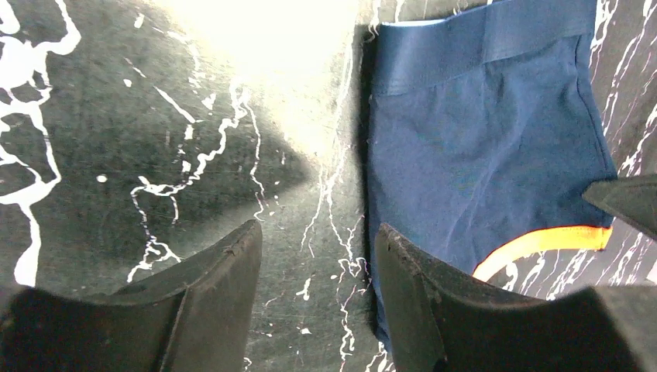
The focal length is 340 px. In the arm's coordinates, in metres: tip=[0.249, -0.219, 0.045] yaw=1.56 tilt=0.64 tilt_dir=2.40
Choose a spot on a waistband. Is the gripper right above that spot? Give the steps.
Waistband: at (430, 50)
Going straight down, the gripper lands at: (290, 201)
Gap right in the picture ≈ 0.068 m
Gap up in the picture ≈ 0.074 m
Picture right, in the arm's axes = (cos(yaw), sin(yaw)) = (cos(1.56), sin(1.56)) = (0.011, 1.000)
Picture up, in the arm's axes = (-sin(yaw), cos(yaw)) = (-1.000, 0.011)
Move = gap right · picture right + gap up · picture up = 0.068 · (0.011, 1.000) + 0.074 · (-1.000, 0.011) = (-0.073, 0.069) m
New position = tip + move = (0.249, -0.219) + (-0.073, 0.069) = (0.176, -0.150) m
Distance to move = √((-0.073)² + 0.069²) = 0.100 m
Lined up (within 0.02 m)? 0.100 ≥ 0.02, so no
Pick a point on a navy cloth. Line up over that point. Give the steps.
Navy cloth: at (489, 153)
Going straight down, the gripper lands at: (290, 201)
Gap right in the picture ≈ 0.122 m
Gap up in the picture ≈ 0.015 m
Picture right, in the arm's axes = (cos(yaw), sin(yaw)) = (cos(1.56), sin(1.56)) = (0.011, 1.000)
Picture up, in the arm's axes = (-sin(yaw), cos(yaw)) = (-1.000, 0.011)
Move = gap right · picture right + gap up · picture up = 0.122 · (0.011, 1.000) + 0.015 · (-1.000, 0.011) = (-0.014, 0.122) m
New position = tip + move = (0.249, -0.219) + (-0.014, 0.122) = (0.235, -0.097) m
Distance to move = √((-0.014)² + 0.122²) = 0.123 m
Lined up to begin with (within 0.02 m)? 0.123 ≥ 0.02, so no
